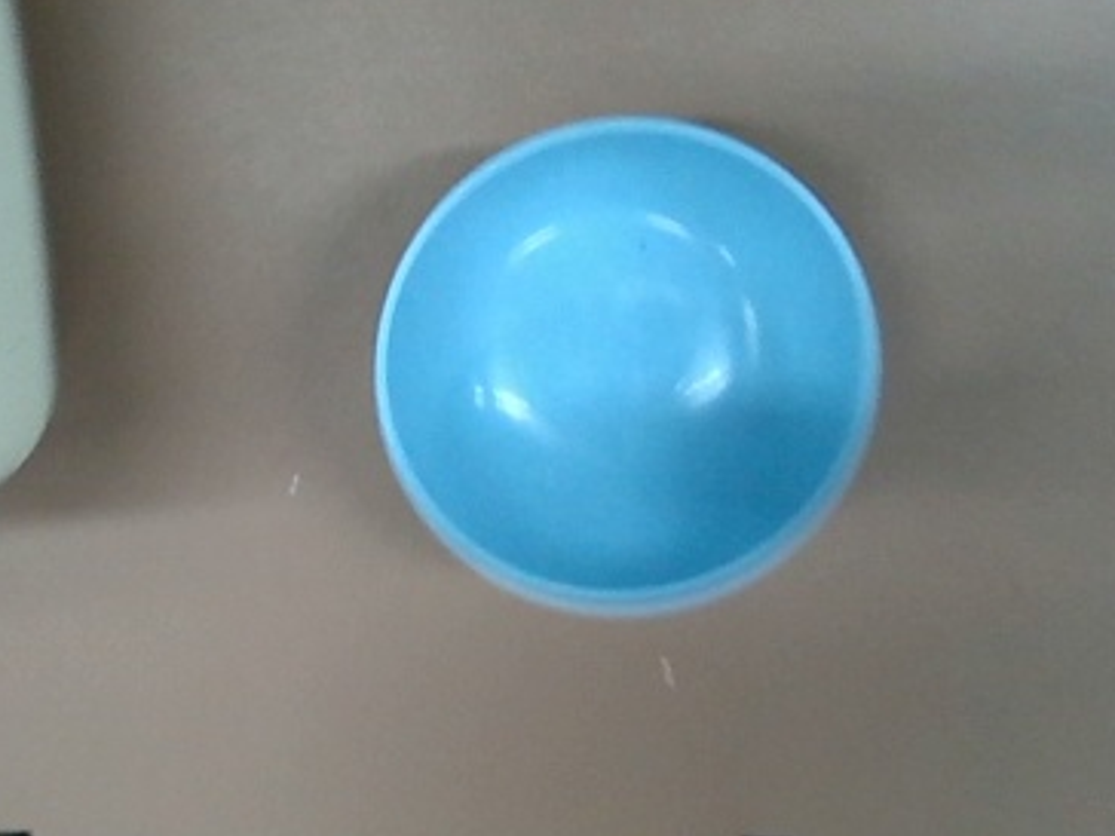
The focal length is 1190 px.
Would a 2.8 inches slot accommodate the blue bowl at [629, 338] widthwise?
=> nope
